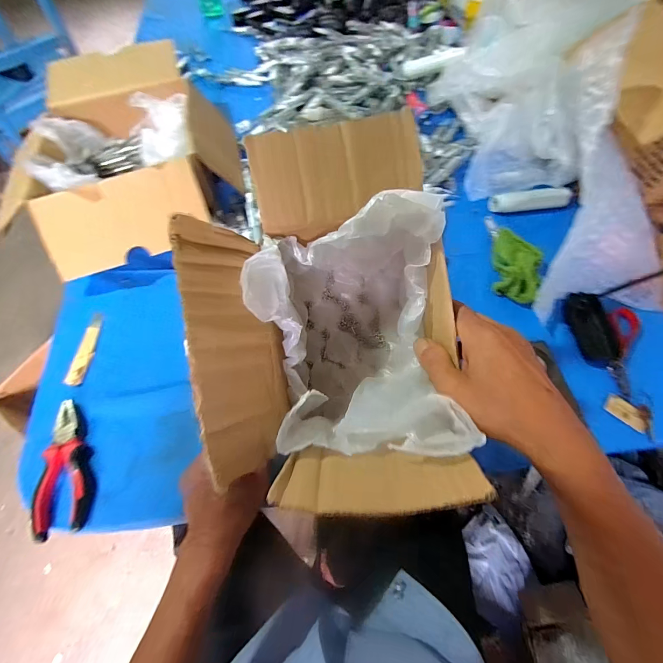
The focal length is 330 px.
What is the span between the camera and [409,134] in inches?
10.81

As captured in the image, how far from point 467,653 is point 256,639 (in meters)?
0.27

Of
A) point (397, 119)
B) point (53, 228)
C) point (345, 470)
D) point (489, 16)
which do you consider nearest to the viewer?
point (345, 470)

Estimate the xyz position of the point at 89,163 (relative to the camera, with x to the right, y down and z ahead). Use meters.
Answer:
(-0.415, -0.288, 0.566)

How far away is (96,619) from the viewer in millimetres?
847

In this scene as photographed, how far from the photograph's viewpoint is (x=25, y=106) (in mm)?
1264

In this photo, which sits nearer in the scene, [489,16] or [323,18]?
[489,16]

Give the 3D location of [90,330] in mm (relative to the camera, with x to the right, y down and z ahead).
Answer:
(-365, -2, 501)

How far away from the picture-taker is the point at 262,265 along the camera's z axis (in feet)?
0.88

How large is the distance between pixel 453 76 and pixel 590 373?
59.3 cm

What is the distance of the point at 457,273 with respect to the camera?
0.58 m

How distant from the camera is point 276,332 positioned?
29.7cm

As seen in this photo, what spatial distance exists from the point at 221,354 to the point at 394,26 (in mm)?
1025

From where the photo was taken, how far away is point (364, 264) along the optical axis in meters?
0.37

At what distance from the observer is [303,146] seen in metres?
0.27

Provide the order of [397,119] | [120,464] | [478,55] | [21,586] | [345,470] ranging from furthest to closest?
1. [21,586]
2. [478,55]
3. [120,464]
4. [397,119]
5. [345,470]

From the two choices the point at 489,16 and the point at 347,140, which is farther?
the point at 489,16

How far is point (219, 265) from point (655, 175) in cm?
63.2

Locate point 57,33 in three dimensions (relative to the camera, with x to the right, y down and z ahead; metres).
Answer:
(-0.955, -1.039, 1.153)

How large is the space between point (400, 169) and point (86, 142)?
2.134 ft

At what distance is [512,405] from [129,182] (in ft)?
1.86

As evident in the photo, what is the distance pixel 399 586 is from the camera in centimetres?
47.6

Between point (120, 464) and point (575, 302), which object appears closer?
point (120, 464)
